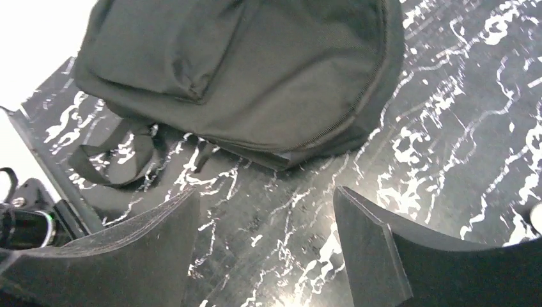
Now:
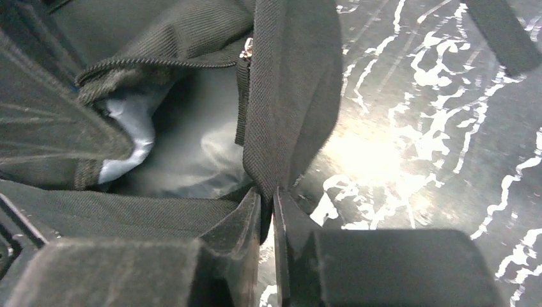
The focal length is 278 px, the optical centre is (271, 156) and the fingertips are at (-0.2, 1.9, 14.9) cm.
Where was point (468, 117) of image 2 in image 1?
[433, 184]
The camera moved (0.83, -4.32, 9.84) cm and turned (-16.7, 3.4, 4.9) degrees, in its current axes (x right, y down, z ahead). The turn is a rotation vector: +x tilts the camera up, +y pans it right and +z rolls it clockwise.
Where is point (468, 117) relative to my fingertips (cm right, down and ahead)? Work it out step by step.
In image 1: (433, 184)
Lens distortion: small
Corrected for the turn = (433, 184) rotated by (16.7, -3.4, -4.9) degrees = (413, 89)
Parallax in x = 413 - 468 = -55 px
Pixels from centre = 413 - 271 = 142 px
Depth = (focal length · move right - pixels from centre · move ahead) / parallax = (278 · 0.83 - 142 · 9.84) / (-55) = (230.74 - 1397.28) / (-55) = -1166.54 / (-55) = 21.2 cm
Right of the camera ≈ 15.2 cm
Down from the camera ≈ -3.0 cm
Offset = (right, down, depth) - fingertips = (15.2, -3.0, 21.2) - (-0.2, 1.9, 14.9) = (15.4, -4.9, 6.3) cm
Would closing now pinch that exact spot? no
